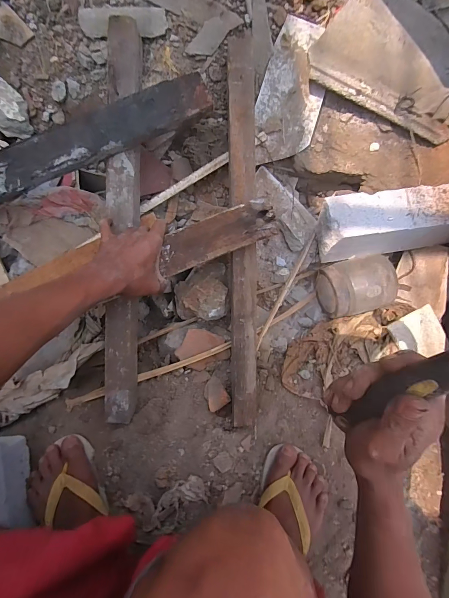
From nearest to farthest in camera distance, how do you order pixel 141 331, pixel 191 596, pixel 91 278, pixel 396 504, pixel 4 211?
pixel 191 596 < pixel 396 504 < pixel 91 278 < pixel 4 211 < pixel 141 331

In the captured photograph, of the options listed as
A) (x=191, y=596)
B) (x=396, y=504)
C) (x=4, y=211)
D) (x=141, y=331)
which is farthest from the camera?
(x=141, y=331)

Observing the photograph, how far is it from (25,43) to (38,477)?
0.670 metres

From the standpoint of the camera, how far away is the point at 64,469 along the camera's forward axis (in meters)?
0.483

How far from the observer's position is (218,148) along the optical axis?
0.537m

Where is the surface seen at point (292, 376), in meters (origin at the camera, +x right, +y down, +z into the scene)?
(0.128, 0.145, 0.588)

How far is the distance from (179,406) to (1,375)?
35.1cm

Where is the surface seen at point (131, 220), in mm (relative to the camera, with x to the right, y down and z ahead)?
(-141, -120, 472)

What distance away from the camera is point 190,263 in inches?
17.49

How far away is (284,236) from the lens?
582 mm

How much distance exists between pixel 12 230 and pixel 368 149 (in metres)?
0.620

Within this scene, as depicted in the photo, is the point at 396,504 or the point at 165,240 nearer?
the point at 396,504

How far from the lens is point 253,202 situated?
44.3 cm

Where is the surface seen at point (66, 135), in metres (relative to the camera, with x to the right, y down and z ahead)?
(-0.209, -0.216, 0.412)

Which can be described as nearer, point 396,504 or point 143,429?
point 396,504

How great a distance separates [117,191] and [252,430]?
0.443 meters

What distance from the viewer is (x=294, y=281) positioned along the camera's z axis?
61.6cm

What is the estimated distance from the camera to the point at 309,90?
0.512 meters

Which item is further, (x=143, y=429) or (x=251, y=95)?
(x=143, y=429)

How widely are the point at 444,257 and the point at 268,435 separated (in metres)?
0.473

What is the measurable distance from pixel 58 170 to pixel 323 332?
0.512 meters

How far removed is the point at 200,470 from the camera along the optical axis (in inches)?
20.25

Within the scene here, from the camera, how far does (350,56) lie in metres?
0.474
